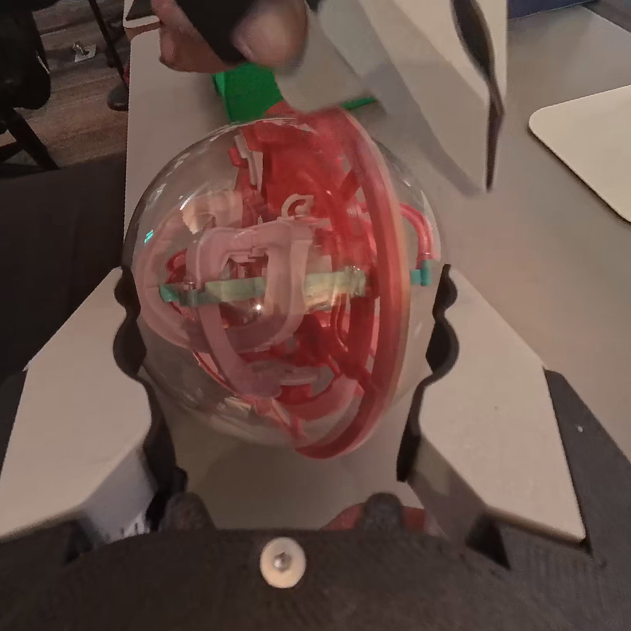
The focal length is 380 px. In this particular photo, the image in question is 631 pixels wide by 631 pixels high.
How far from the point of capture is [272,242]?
0.387ft

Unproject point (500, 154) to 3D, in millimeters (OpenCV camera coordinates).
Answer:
(164, -146, 352)

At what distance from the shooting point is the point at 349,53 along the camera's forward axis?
0.089 meters

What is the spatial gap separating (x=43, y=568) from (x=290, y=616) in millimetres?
34

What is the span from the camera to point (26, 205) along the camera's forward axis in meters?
0.365

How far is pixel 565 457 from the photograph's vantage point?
0.072m

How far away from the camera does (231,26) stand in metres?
0.100

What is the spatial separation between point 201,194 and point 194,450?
0.545 ft

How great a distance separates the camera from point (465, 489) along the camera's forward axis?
6.6cm

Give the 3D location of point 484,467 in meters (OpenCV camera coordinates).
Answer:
(0.028, 0.026, 0.069)

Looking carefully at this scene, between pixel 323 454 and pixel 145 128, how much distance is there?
1.464 feet

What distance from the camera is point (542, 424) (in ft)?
0.254

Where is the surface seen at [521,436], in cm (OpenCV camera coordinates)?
(3.7, 2.2, 7.5)

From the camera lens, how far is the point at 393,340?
0.111 metres

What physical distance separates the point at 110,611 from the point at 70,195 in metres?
0.440

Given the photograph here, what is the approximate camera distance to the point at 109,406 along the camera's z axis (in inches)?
2.89

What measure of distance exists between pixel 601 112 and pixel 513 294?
0.229 m
